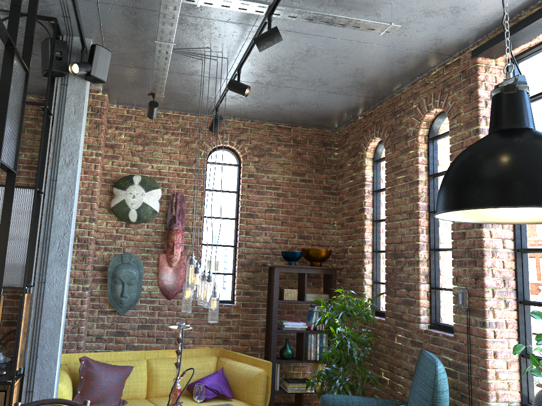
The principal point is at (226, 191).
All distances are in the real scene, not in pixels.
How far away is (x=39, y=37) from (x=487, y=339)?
390cm

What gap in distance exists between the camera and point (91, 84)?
15.1 ft

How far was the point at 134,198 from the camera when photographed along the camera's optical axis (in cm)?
488

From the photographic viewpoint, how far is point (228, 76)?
4227 millimetres

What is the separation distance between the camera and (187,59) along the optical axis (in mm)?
3908

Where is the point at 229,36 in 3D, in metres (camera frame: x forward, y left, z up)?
(3.48, -0.02, 1.15)

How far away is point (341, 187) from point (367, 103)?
1.07 meters

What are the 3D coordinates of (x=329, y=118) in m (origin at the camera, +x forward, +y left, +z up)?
(5.23, -1.15, 0.82)

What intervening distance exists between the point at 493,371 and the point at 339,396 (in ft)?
3.75

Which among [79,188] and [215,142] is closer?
[79,188]

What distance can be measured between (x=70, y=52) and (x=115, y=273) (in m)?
2.26

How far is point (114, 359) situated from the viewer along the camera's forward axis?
4447 millimetres

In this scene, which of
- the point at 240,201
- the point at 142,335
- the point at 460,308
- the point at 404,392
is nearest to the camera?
the point at 460,308

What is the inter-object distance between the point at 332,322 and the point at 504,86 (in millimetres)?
2767

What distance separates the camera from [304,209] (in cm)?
538

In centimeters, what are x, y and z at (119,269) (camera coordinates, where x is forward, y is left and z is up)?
(478, 110, -81)

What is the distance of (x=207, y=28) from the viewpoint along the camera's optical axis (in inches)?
133

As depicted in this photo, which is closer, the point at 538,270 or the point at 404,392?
the point at 538,270

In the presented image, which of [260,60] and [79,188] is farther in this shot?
[79,188]

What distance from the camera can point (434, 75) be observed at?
12.5ft

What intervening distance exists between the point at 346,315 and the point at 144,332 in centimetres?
210

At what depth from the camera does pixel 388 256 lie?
14.0 ft

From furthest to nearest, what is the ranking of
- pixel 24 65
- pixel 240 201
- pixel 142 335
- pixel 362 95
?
pixel 240 201, pixel 142 335, pixel 362 95, pixel 24 65
